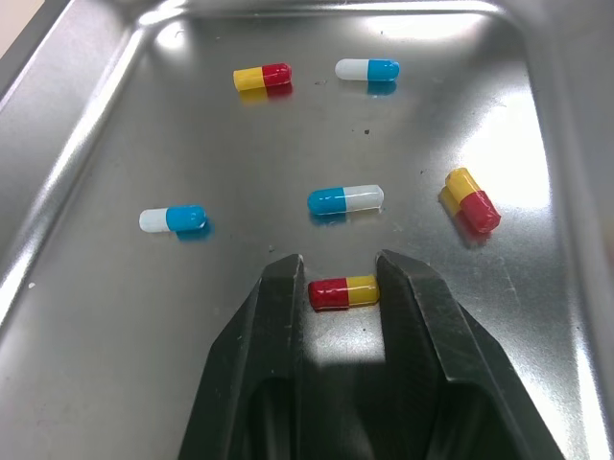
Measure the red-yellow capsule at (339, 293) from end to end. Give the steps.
Actual size ≈ 1.8 cm
Endpoints: (309, 297), (378, 289)
Apparent size = sqrt((378 - 309)^2 + (297 - 289)^2) = 69 px
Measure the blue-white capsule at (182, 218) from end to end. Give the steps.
Actual size ≈ 2.1 cm
Endpoints: (139, 222), (206, 216)
Apparent size = sqrt((206 - 139)^2 + (222 - 216)^2) = 67 px
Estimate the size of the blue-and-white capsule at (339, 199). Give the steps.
Actual size ≈ 2.2 cm
Endpoints: (308, 204), (383, 194)
Apparent size = sqrt((383 - 308)^2 + (204 - 194)^2) = 76 px
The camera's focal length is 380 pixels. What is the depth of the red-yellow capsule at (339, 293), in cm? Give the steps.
Distance = focal length * actual size / apparent size = 380 * 1.8 / 69 = 9.9 cm
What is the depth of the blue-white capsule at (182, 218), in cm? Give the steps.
Distance = focal length * actual size / apparent size = 380 * 2.1 / 67 = 11.9 cm
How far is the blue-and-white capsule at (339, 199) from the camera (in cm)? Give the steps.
Distance = focal length * actual size / apparent size = 380 * 2.2 / 76 = 11.0 cm
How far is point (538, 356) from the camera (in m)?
0.09
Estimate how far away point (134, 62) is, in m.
0.16
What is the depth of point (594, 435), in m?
0.08
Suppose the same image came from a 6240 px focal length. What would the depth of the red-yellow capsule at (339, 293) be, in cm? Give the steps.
Distance = focal length * actual size / apparent size = 6240 * 1.8 / 69 = 162.8 cm
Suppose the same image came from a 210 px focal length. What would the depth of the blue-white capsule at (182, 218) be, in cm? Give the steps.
Distance = focal length * actual size / apparent size = 210 * 2.1 / 67 = 6.6 cm
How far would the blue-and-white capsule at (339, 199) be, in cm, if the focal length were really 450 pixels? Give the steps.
Distance = focal length * actual size / apparent size = 450 * 2.2 / 76 = 13.0 cm
